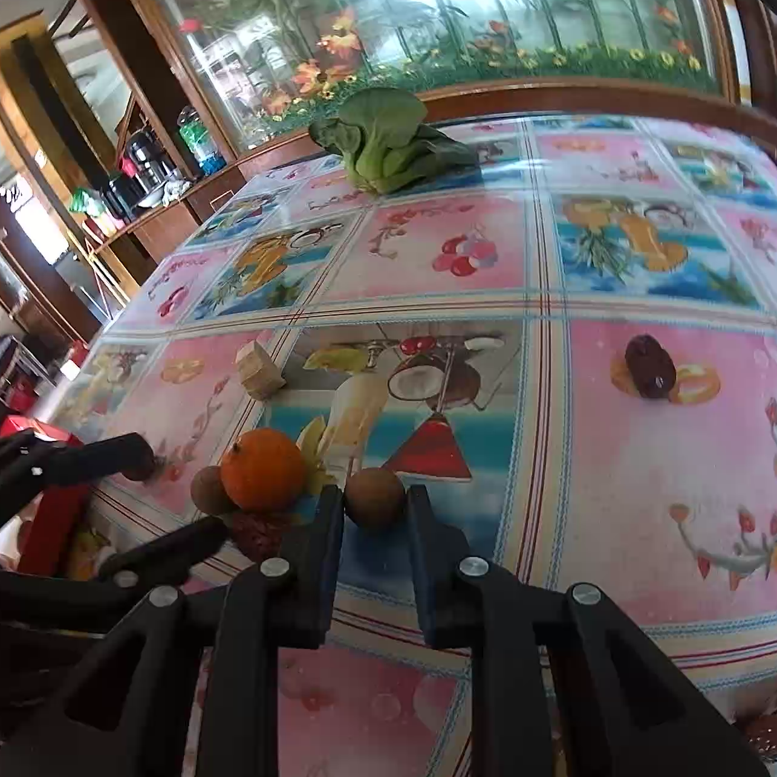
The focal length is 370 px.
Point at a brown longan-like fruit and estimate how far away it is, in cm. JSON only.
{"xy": [209, 489], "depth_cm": 14.2}
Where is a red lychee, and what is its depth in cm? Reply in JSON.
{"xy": [256, 530], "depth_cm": 13.2}
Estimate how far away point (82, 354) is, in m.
2.53
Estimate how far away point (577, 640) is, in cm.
5.3
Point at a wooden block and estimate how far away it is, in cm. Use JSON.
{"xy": [258, 368], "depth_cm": 17.2}
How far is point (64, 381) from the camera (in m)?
2.52
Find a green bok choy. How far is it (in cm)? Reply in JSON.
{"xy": [387, 142], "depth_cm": 26.5}
